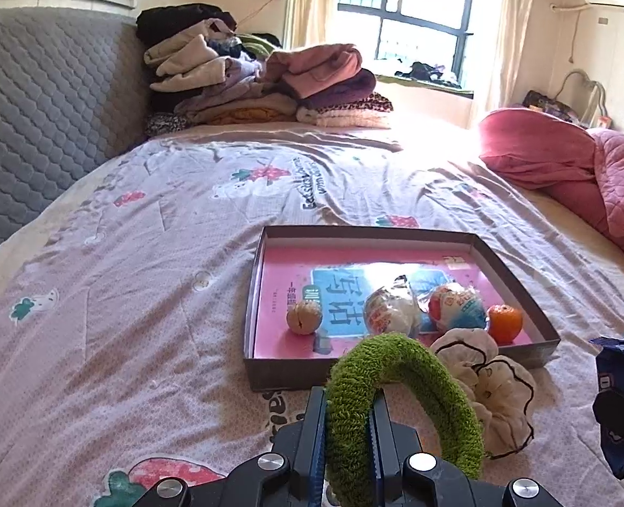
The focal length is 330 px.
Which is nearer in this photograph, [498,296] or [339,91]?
[498,296]

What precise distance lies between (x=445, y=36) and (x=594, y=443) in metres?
3.899

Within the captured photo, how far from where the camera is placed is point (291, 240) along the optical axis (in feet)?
1.428

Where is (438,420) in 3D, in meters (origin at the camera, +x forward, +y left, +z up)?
(0.120, -0.053, -0.069)

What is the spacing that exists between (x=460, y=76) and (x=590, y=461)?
3813 mm

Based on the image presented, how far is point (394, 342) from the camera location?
0.393ft

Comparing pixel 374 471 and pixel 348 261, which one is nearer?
pixel 374 471

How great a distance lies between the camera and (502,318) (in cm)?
28.3

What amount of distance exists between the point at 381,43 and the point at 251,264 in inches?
136.02

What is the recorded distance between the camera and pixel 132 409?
218 mm

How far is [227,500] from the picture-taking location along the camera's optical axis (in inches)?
2.22

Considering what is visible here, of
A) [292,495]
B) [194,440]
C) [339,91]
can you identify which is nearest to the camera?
[292,495]

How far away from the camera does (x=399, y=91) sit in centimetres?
262.9

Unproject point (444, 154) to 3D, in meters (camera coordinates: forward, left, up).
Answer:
(0.872, -0.365, 0.294)

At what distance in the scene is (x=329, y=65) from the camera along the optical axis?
3.701 ft

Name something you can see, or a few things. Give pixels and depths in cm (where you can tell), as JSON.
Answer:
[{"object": "shallow tray", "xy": [483, 285]}, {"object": "bed", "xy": [139, 276], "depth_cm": 36.6}, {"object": "green ring", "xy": [403, 416]}, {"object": "orange", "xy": [505, 321], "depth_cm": 28.1}, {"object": "walnut", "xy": [304, 315], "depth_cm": 28.9}, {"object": "cream scrunchie", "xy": [495, 389], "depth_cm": 21.1}]

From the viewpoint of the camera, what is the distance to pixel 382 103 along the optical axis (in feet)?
4.191

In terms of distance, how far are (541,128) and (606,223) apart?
0.331 m
